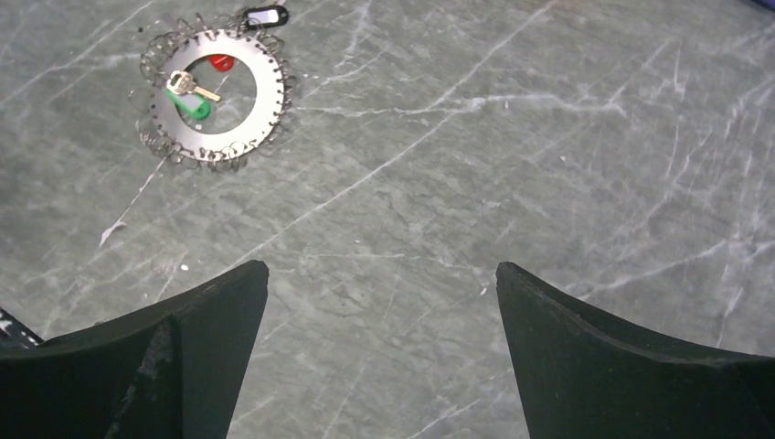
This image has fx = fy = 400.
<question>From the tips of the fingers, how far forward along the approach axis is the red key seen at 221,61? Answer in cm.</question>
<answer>30.7 centimetres.</answer>
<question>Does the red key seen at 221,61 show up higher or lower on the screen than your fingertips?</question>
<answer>Higher.</answer>
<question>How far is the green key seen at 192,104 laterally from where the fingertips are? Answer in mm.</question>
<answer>Left by 202 millimetres.</answer>
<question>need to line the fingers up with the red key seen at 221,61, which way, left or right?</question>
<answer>Left.</answer>
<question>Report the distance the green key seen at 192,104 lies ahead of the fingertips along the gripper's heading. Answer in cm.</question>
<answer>26.4 centimetres.</answer>
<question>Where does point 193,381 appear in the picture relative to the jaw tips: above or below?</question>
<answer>Below.</answer>
